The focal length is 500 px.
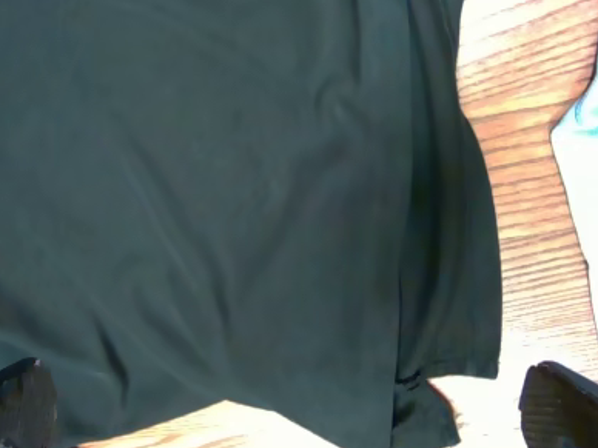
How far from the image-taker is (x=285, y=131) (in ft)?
0.90

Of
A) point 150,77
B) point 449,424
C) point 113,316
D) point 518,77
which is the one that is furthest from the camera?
point 113,316

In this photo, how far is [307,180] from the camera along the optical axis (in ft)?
0.92

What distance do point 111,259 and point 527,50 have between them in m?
0.27

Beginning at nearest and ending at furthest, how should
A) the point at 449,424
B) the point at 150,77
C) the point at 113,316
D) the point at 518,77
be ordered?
the point at 518,77 → the point at 150,77 → the point at 449,424 → the point at 113,316

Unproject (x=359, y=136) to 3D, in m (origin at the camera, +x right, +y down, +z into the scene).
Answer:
(0.032, -0.047, 0.268)

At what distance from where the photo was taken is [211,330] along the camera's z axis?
0.32 m

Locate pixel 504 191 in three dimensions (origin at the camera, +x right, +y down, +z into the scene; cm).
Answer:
(10.7, -1.7, 26.3)

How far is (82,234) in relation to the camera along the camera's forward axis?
0.32 meters

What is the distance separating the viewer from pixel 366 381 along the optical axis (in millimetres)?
304

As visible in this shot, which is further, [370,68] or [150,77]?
[150,77]

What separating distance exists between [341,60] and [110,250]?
186 millimetres

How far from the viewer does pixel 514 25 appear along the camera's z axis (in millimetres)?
240

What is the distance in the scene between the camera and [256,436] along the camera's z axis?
1.112 feet

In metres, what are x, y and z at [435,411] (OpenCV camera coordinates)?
(0.082, 0.113, 0.306)

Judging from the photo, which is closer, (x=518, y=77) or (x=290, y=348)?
(x=518, y=77)

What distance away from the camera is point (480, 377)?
0.970 feet

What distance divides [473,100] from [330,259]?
0.12 meters

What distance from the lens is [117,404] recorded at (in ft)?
1.16

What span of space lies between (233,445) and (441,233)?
20.3 centimetres

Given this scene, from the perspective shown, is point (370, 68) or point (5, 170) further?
point (5, 170)

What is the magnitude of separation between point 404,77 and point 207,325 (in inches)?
7.53

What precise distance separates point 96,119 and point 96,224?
0.07 m
